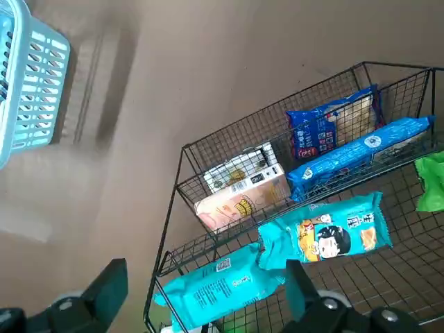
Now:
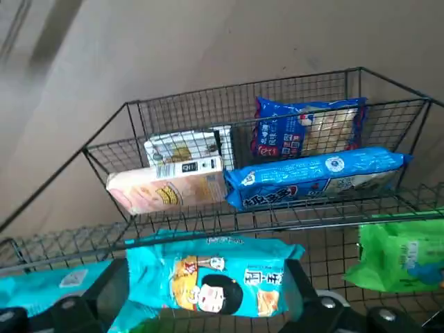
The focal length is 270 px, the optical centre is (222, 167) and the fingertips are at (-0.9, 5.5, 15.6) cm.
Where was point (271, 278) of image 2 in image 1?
[366, 218]
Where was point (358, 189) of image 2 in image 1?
[398, 156]
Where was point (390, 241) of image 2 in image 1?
[441, 166]
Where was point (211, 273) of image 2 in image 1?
[324, 227]
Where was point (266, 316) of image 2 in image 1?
[370, 249]
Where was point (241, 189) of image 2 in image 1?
[303, 183]
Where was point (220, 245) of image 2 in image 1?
[321, 208]
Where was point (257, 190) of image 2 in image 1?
[316, 181]
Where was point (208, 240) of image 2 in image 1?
[311, 208]
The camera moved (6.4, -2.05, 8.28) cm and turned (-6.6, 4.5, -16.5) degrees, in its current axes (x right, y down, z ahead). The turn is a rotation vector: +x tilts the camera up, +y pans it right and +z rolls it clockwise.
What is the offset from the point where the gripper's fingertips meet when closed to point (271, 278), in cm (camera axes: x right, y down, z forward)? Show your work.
Same point in image 1: (366, 218)
Lens distortion: small
With the camera's turn undone = (366, 218) rotated by (6.6, -4.5, 16.5) degrees = (323, 219)
Shift in y = 219 − 278 = -59 px
Pixels from centre = 219 − 167 = 52 px
Depth = (focal length × move down − pixels from centre × move ahead) / shift = (270 × (-2.05) − 52 × 8.28) / (-59) = (-553.5 − 430.56) / (-59) = -984.06 / (-59) = 16.7 cm
Right of the camera = (x − centre x) × depth / focal length = (271 − 222) × 16.7 / 270 = 3.0 cm
Down from the camera = (y − centre y) × depth / focal length = (278 − 167) × 16.7 / 270 = 6.9 cm
Offset = (right, down, depth) − fingertips = (3.0, 6.9, 16.7) − (-0.9, 5.5, 15.6) = (3.9, 1.4, 1.1) cm
Is that point where the fingertips would close? maybe
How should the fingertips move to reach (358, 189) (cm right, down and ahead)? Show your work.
Same point in image 1: (398, 156)
Lens distortion: small
With the camera's turn undone = (398, 156) rotated by (6.6, -4.5, 16.5) degrees = (370, 172)
Shift in y = 172 − 189 = -17 px
Pixels from centre = 172 − 167 = 5 px
Depth = (focal length × move down − pixels from centre × move ahead) / shift = (270 × (-2.05) − 5 × 8.28) / (-17) = (-553.5 − 41.4) / (-17) = -594.9 / (-17) = 35.0 cm
Right of the camera = (x − centre x) × depth / focal length = (358 − 222) × 35.0 / 270 = 17.6 cm
Down from the camera = (y − centre y) × depth / focal length = (189 − 167) × 35.0 / 270 = 2.9 cm
Offset = (right, down, depth) − fingertips = (17.6, 2.9, 35.0) − (-0.9, 5.5, 15.6) = (18.5, -2.6, 19.4) cm
Is that point where the fingertips would close? no
